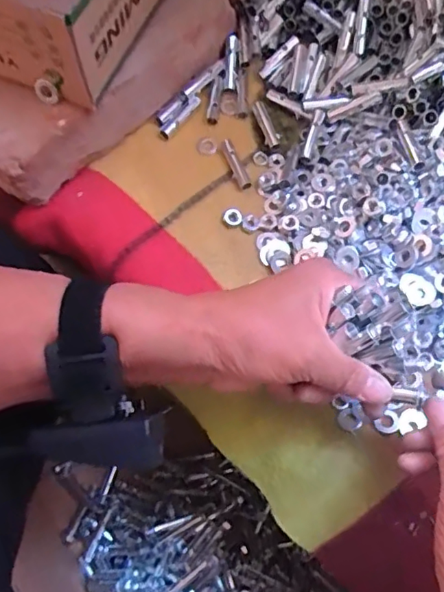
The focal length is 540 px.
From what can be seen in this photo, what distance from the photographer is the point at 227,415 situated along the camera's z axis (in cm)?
36.9

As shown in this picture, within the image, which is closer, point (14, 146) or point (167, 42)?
point (14, 146)

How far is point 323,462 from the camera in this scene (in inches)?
13.36

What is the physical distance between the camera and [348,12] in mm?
450

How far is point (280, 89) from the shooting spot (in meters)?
0.459

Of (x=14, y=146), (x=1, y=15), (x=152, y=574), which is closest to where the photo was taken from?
(x=1, y=15)

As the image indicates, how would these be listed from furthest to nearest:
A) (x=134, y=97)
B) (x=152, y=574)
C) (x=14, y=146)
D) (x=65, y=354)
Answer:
(x=152, y=574), (x=134, y=97), (x=14, y=146), (x=65, y=354)

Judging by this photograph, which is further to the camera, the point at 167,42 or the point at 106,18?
the point at 167,42

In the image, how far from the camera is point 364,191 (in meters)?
0.394

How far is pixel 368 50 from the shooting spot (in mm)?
441

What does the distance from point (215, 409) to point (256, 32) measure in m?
0.316

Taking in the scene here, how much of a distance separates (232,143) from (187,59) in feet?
0.246

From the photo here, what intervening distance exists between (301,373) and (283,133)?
24.3cm

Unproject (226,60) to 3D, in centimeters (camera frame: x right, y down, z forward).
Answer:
(0.6, -19.6, 46.4)

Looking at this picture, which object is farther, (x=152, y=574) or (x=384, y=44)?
(x=152, y=574)

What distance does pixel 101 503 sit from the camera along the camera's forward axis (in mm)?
552

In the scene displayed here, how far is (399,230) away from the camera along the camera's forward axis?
1.249ft

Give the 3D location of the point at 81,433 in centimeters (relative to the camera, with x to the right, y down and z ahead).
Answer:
(-7.7, 7.8, 30.6)

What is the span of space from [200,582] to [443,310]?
324 mm

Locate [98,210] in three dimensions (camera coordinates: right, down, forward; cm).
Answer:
(-8.9, -6.2, 41.1)

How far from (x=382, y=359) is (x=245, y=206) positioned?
180 millimetres

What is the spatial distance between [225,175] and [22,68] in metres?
0.156

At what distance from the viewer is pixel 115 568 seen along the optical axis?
0.514 meters
